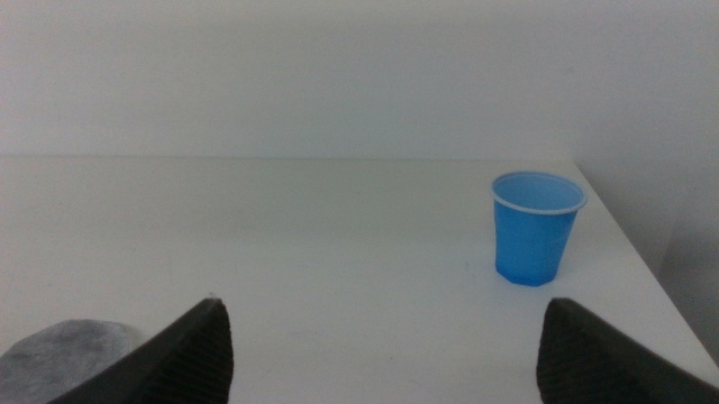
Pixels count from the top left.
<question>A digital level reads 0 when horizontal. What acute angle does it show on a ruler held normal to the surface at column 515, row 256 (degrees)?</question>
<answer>10</answer>
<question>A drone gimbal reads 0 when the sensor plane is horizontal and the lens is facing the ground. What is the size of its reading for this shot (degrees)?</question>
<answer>63</answer>
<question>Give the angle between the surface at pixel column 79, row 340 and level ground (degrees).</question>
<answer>2</answer>
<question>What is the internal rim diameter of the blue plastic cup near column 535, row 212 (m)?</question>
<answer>0.060</answer>
